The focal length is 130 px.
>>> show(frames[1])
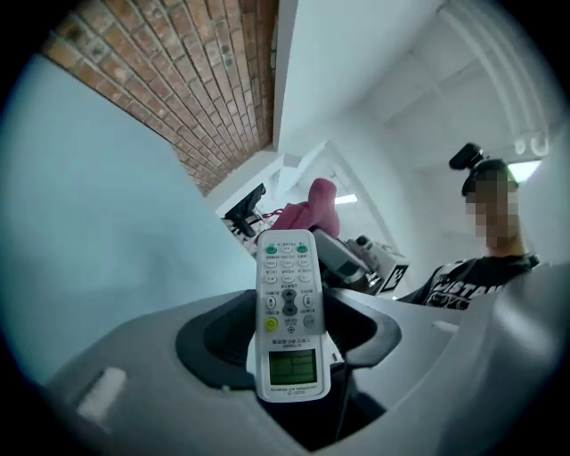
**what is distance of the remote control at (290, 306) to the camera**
95 millimeters

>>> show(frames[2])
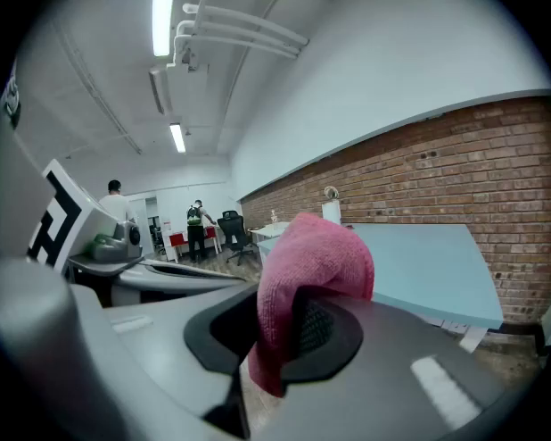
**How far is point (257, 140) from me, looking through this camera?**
2243 millimeters

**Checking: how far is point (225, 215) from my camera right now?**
2500 millimeters

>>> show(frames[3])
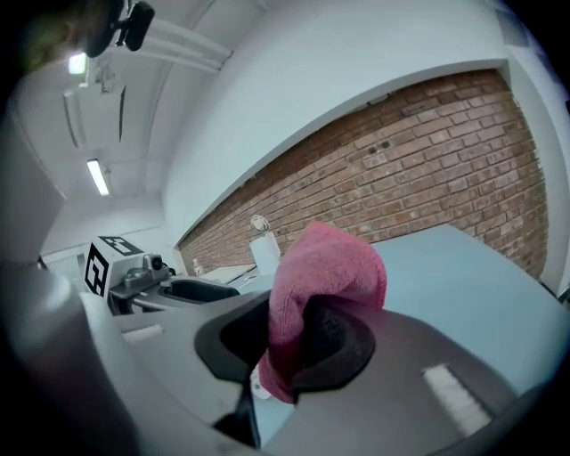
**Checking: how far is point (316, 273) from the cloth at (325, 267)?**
7 millimeters

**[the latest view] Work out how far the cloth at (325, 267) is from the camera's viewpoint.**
85 millimeters

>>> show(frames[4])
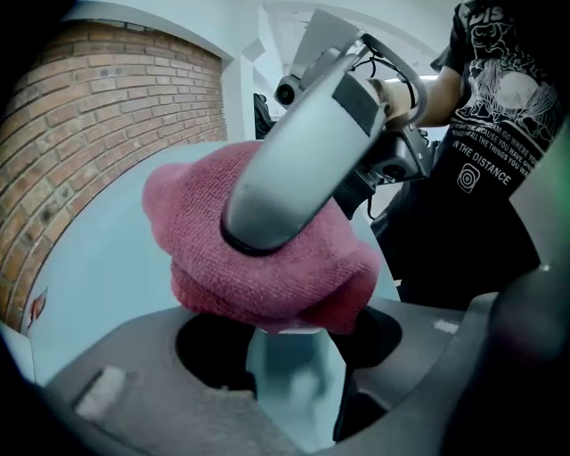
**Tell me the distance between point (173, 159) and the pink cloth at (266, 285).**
567 millimeters

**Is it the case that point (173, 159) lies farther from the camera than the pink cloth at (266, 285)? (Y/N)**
Y

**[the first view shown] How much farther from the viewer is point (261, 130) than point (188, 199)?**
654 millimeters

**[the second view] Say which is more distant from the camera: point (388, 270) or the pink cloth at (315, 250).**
Point (388, 270)

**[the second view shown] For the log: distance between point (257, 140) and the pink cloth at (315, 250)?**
2652 millimeters

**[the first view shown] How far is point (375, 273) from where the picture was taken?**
175 millimeters

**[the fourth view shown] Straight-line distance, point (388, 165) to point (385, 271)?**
122 millimeters

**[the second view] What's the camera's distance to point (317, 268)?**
75 millimeters

